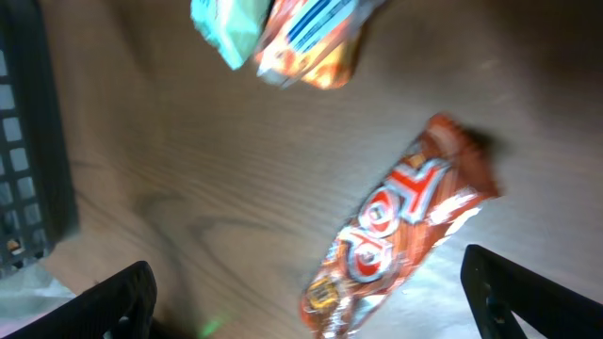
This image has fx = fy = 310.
Which side should I shove the red wrapper from, left or right, so it slides out of the frame across the more distant side edge?
(a) right (b) left
(a) right

If the photo is cropped starting at the lower edge, would the teal packet at (229,20) be removed before the red wrapper?
(a) no (b) yes
(a) no

If the red wrapper and the teal packet at (229,20) were both pushed leftward across the camera's view, which of the teal packet at (229,20) or the red wrapper would be in the lead?
(a) the red wrapper (b) the teal packet
(b) the teal packet

